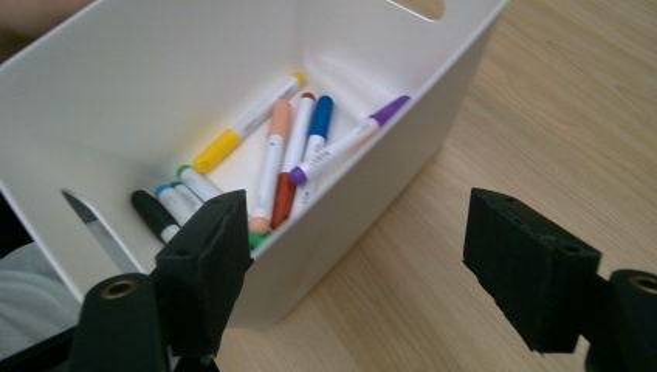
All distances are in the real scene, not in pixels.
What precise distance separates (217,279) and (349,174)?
0.078 metres

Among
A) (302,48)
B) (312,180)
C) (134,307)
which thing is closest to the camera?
(134,307)

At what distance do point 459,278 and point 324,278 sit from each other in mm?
101

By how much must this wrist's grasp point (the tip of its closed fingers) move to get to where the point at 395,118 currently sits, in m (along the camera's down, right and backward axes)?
(-0.035, 0.020, -0.030)

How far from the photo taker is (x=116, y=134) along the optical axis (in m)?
0.247

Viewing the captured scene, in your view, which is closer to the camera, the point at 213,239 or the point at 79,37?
the point at 213,239

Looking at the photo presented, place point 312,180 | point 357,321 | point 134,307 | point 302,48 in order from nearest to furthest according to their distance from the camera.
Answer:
1. point 134,307
2. point 357,321
3. point 312,180
4. point 302,48

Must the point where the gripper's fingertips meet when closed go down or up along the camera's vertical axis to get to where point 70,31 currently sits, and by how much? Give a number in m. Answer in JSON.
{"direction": "up", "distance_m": 0.096}

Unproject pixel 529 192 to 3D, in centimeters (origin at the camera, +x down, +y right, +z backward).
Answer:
(0.6, 16.4, -27.3)

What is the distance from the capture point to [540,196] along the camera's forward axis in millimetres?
271

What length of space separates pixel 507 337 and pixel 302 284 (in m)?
0.147

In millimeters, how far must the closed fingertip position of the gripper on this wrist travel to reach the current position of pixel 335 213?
52

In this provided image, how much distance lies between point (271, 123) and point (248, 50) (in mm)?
66

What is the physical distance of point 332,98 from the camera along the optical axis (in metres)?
0.327

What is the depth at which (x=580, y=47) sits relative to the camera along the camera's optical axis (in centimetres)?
32.9

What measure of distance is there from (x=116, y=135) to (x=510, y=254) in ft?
0.872

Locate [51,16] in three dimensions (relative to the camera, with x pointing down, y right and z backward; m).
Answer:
(-0.143, -0.233, -0.283)

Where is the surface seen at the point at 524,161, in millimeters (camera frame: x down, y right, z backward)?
(-20, 167, -285)

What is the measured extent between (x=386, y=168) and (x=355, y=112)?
146 mm

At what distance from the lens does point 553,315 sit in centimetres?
7.1

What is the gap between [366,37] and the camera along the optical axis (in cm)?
29.9

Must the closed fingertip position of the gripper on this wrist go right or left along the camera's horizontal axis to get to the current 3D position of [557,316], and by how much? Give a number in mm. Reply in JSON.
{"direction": "right", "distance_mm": 40}

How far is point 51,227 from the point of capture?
0.490 ft

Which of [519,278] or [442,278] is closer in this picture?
[519,278]

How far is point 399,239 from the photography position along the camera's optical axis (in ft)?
0.876

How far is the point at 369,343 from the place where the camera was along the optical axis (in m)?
0.239

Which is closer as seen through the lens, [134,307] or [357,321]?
[134,307]
